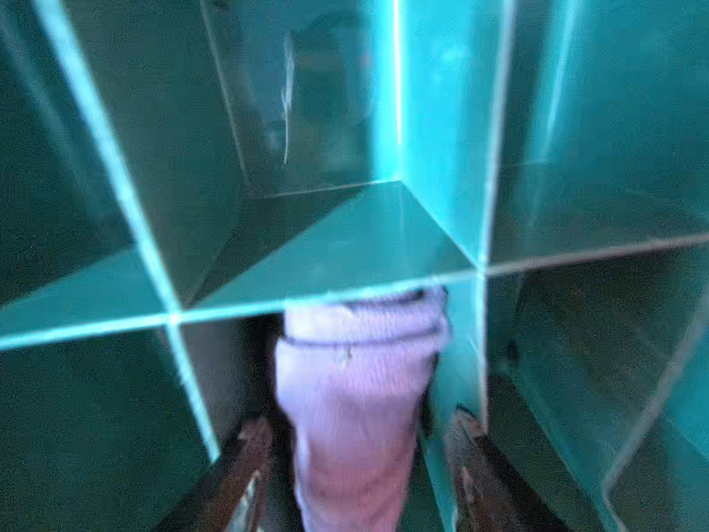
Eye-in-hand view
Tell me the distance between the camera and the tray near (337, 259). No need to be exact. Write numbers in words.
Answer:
Seven centimetres
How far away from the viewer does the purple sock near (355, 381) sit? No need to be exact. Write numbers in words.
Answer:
Eight centimetres
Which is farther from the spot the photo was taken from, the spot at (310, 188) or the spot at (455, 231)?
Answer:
The spot at (310, 188)
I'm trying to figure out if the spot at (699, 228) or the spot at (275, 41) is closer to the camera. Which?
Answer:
The spot at (699, 228)
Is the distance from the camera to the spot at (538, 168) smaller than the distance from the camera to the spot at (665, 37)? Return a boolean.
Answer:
False
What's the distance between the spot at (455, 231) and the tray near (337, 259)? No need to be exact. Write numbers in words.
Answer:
Three centimetres
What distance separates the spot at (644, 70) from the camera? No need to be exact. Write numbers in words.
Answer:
Eight centimetres
